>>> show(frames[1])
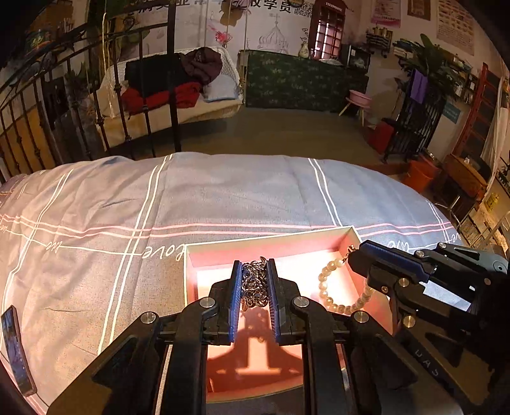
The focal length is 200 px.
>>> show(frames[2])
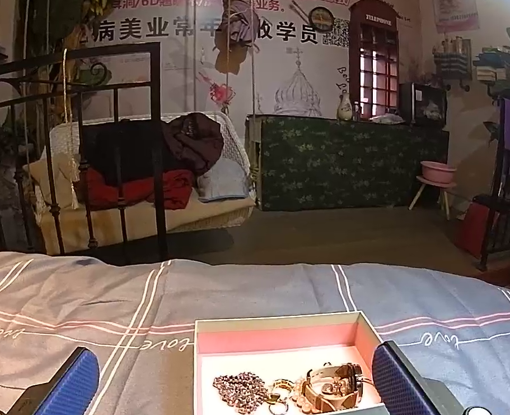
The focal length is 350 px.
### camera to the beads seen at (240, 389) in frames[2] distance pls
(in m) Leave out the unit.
0.316

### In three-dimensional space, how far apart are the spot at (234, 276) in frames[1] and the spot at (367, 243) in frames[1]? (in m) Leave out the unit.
0.097

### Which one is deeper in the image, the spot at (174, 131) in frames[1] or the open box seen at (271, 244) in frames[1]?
spot at (174, 131) in frames[1]

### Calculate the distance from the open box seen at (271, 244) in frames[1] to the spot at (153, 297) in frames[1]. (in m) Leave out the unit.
0.155

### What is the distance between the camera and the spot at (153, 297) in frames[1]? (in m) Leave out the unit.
0.195

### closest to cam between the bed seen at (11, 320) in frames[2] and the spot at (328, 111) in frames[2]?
bed seen at (11, 320) in frames[2]

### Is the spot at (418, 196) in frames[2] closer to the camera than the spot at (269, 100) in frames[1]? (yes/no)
No.

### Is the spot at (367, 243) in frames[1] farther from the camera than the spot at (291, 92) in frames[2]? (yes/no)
No.

